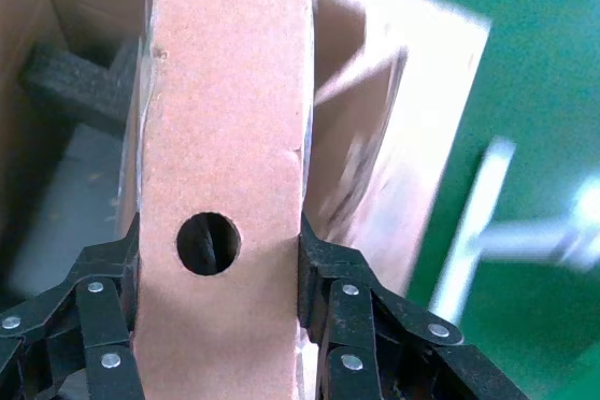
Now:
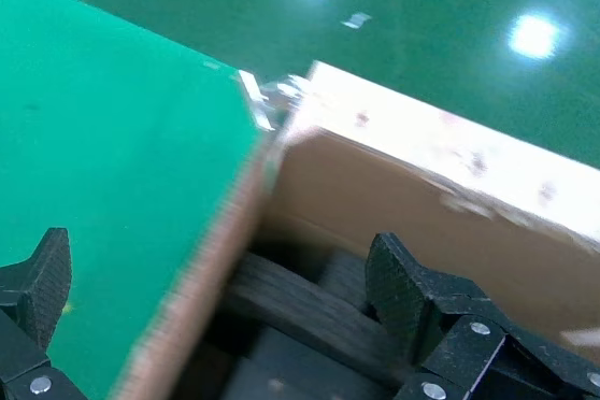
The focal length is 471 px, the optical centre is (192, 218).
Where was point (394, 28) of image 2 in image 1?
out of view
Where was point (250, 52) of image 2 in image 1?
out of view
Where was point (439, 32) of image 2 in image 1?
out of view
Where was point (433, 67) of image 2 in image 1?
out of view
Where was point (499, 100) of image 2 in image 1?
out of view
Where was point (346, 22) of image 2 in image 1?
out of view
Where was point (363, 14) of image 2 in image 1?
out of view
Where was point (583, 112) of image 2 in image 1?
out of view
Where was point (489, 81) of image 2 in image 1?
out of view
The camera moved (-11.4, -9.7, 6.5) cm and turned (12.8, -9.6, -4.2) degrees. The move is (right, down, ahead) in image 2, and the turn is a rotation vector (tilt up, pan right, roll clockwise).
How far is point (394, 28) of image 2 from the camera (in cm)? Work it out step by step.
Same point in image 1: out of view, so can't triangulate
Depth ≈ 54.3 cm
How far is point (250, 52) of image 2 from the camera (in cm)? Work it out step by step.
Same point in image 1: out of view, so can't triangulate
Depth ≈ 55.2 cm
